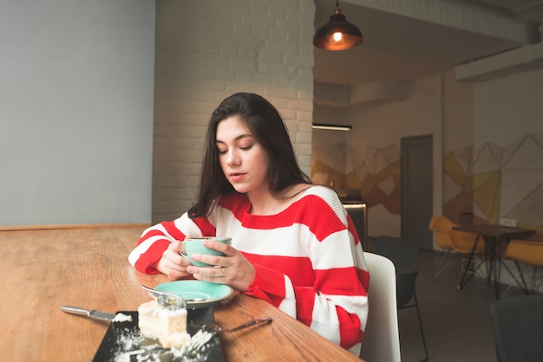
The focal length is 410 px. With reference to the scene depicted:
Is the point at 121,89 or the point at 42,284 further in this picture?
the point at 121,89

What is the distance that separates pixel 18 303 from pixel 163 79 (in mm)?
2586

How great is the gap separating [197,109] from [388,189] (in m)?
5.62

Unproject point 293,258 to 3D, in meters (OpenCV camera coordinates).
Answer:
(0.06, 0.21, 1.13)

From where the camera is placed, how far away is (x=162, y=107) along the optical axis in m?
3.21

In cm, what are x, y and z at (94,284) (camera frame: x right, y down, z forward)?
(-44, 26, 102)

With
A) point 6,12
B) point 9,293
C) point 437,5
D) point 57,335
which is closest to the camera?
point 57,335

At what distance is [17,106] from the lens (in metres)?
2.12

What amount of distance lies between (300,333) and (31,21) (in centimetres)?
226

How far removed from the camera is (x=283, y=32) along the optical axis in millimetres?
3561

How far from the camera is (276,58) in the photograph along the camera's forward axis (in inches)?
139

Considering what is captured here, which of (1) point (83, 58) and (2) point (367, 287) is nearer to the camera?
(2) point (367, 287)

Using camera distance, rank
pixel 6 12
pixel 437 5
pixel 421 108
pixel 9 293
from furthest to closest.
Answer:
pixel 421 108 > pixel 437 5 > pixel 6 12 > pixel 9 293

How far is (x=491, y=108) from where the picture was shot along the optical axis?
585 centimetres

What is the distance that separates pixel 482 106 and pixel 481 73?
64 cm

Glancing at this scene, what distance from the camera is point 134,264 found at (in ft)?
3.92

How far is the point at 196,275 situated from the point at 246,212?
443 millimetres

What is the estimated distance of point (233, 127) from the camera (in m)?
1.18

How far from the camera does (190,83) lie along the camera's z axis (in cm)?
327

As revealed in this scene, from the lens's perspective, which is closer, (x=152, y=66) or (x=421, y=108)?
(x=152, y=66)

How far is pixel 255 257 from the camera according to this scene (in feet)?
3.96

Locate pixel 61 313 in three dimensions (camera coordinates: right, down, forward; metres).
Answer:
(-0.40, 0.26, 0.79)

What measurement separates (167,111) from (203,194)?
204 cm
